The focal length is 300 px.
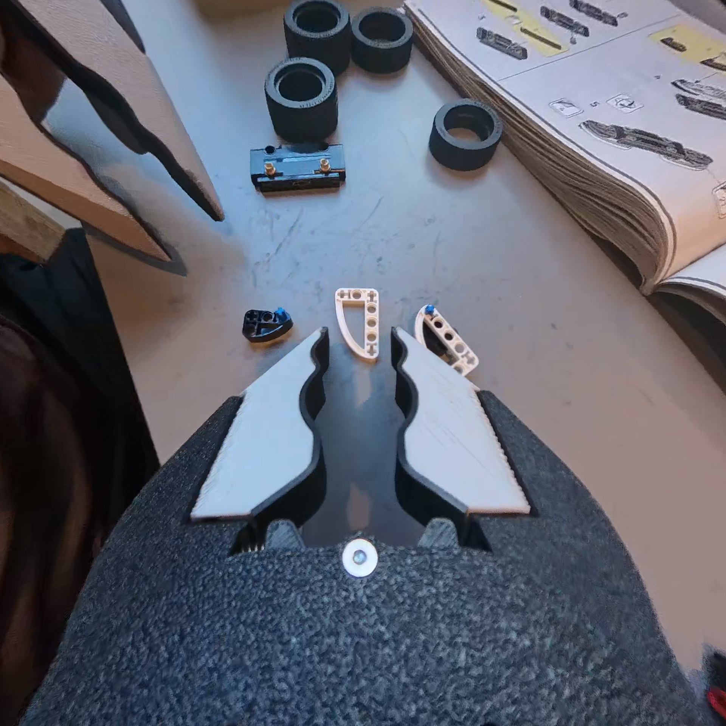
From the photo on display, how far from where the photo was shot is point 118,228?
0.133 meters

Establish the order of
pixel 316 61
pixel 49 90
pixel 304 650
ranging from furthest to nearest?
pixel 316 61, pixel 49 90, pixel 304 650

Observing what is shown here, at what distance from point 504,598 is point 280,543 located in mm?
39

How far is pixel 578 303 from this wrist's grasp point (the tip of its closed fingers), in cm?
12.4

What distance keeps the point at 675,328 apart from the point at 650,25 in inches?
9.03

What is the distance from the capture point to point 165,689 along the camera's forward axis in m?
0.038

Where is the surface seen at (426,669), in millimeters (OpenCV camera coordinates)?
(8, 40, 40)

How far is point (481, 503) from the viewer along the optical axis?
0.064 metres

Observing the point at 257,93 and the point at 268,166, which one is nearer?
the point at 268,166

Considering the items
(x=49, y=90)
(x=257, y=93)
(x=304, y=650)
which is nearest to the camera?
(x=304, y=650)

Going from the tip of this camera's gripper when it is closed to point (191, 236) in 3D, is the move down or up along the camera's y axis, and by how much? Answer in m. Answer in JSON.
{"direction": "up", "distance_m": 0.060}

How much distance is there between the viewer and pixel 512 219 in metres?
0.185

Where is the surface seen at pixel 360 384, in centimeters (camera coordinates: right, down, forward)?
(-0.1, 1.1, 15.7)

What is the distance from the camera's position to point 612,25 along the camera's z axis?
217 millimetres

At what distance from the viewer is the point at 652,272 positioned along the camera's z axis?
163 millimetres

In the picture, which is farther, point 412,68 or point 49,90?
point 412,68

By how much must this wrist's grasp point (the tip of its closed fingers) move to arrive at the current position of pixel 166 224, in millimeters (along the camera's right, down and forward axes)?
(-115, -68, 26)

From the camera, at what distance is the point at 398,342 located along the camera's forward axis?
12.5 centimetres

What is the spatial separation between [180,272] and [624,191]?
240mm

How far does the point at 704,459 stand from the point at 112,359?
0.395 meters

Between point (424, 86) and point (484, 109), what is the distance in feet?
0.178

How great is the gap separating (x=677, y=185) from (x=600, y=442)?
0.136m

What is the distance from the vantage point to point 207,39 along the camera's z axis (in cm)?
22.0

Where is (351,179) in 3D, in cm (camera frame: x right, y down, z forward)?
(-0.7, -11.5, 19.1)

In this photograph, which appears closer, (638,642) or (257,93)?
(638,642)

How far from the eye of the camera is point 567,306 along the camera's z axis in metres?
0.170

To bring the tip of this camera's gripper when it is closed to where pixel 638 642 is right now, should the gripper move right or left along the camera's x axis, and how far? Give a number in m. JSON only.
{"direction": "right", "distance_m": 0.042}
